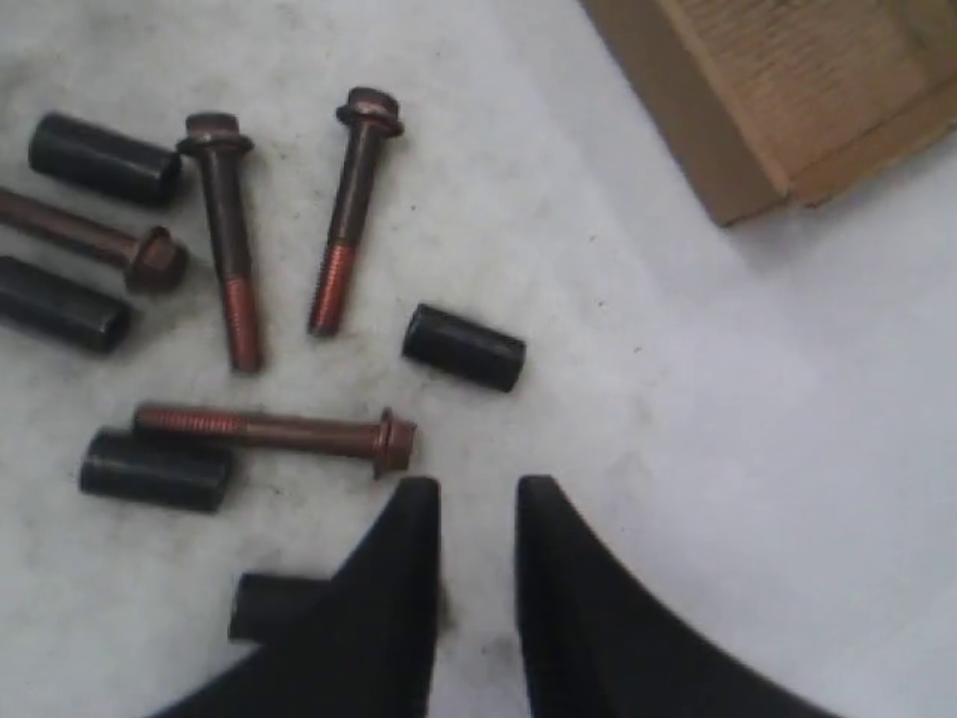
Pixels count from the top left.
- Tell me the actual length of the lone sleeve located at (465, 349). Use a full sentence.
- End to end, the lone sleeve located at (465, 349) spans about 3.5 cm.
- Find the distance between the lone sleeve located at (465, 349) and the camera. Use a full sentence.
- Relative to the camera, the lone sleeve located at (465, 349) sits at a depth of 20.7 cm.
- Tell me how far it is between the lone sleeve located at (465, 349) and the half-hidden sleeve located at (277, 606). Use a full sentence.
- Measured point to point, the lone sleeve located at (465, 349) and the half-hidden sleeve located at (277, 606) are 8.3 cm apart.
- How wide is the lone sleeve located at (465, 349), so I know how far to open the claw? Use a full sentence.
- A gripper closing on the lone sleeve located at (465, 349) needs an opening of about 1.7 cm.
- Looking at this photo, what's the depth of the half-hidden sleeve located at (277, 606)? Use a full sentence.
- In camera coordinates, the half-hidden sleeve located at (277, 606) has a depth of 19.0 cm.
